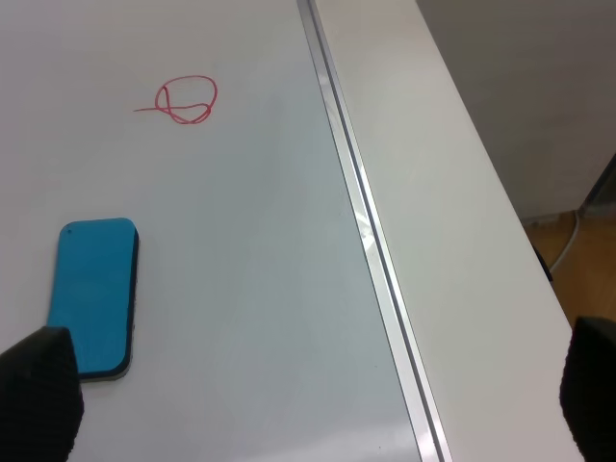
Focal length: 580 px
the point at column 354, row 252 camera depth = 41.6 centimetres.
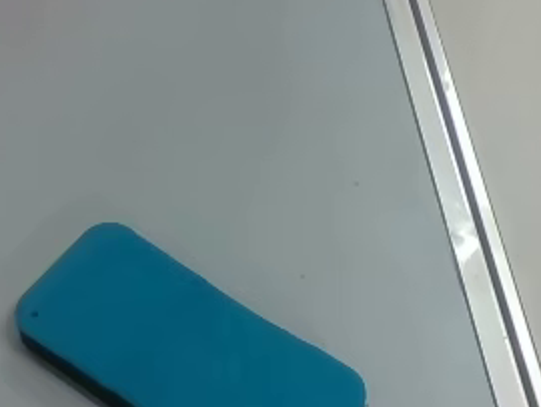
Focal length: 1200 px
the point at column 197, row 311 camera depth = 39.0 centimetres.
